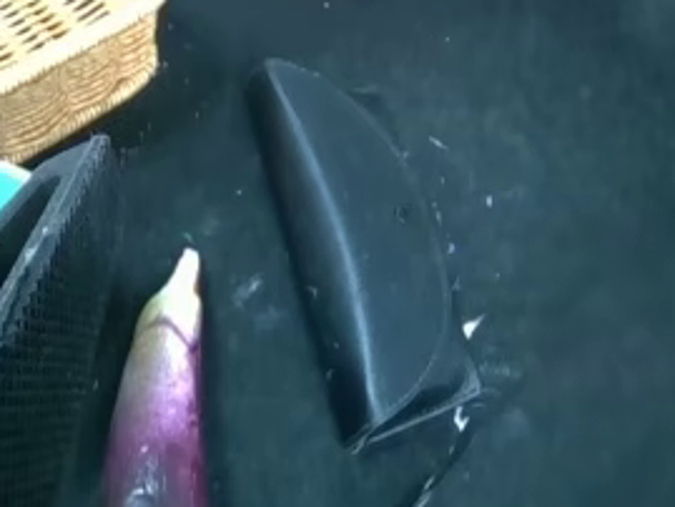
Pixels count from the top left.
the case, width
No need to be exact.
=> 0.07 m.
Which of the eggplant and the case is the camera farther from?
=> The case.
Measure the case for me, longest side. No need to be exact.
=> 0.17 m.
